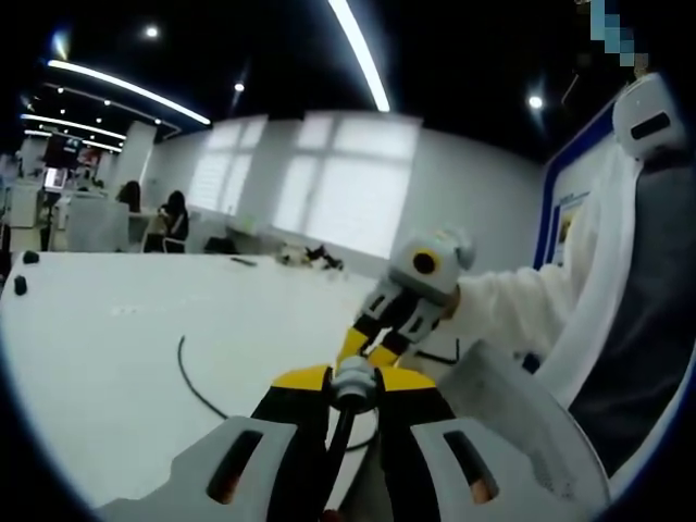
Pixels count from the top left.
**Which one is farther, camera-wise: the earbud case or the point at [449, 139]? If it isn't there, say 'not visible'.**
not visible

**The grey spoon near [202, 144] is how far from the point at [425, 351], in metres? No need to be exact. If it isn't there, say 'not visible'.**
not visible

